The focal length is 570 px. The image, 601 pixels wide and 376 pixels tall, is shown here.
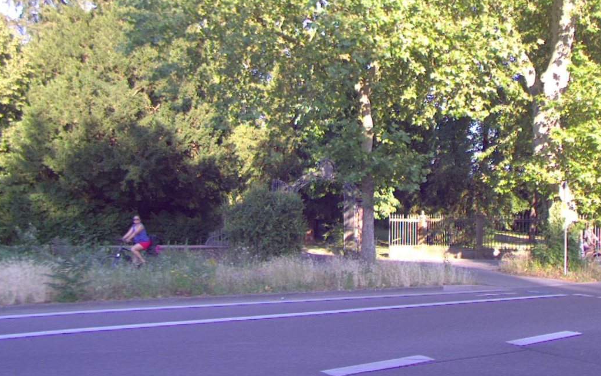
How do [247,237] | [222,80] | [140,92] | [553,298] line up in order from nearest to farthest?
[553,298] → [222,80] → [247,237] → [140,92]

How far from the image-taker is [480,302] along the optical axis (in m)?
11.0

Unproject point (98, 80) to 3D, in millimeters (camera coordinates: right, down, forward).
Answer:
(-10842, -5533, 30985)

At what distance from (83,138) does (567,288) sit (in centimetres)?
2277

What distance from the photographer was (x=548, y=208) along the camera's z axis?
2002 centimetres

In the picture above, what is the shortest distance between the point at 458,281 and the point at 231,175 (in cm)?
1862

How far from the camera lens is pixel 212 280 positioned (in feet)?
41.3

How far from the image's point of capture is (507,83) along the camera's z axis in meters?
13.8

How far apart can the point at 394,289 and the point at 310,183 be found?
989 inches

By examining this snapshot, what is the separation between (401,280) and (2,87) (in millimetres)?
24295

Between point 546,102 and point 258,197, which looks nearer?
point 546,102

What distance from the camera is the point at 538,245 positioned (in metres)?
19.6

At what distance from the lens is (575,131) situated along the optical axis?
700 inches

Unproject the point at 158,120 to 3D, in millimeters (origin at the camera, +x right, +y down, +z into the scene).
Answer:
(-6847, -3097, 27844)

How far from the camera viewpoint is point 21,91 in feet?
103

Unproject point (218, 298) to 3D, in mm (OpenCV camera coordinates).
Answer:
(-1633, 2129, 11421)

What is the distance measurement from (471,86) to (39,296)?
1041 cm

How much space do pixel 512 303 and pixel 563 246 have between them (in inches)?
385

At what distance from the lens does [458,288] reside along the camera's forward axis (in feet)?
46.1

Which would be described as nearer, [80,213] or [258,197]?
[258,197]

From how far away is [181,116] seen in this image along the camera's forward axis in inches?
1125

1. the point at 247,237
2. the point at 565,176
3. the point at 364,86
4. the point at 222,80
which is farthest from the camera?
the point at 247,237
